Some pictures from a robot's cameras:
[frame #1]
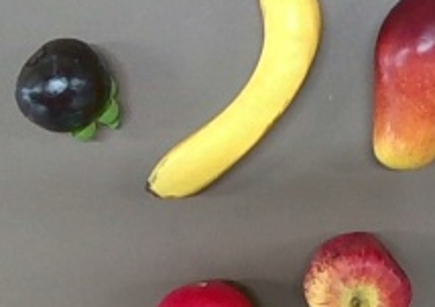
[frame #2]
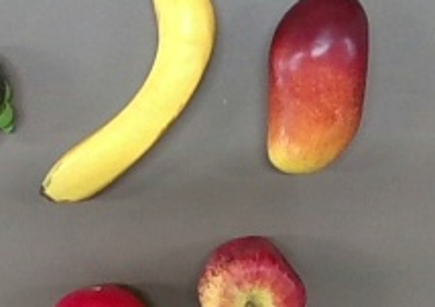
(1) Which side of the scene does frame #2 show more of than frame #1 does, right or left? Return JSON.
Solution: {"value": "right"}
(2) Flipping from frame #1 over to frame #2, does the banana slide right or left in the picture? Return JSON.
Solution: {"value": "left"}
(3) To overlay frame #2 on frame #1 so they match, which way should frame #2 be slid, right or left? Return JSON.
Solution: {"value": "right"}
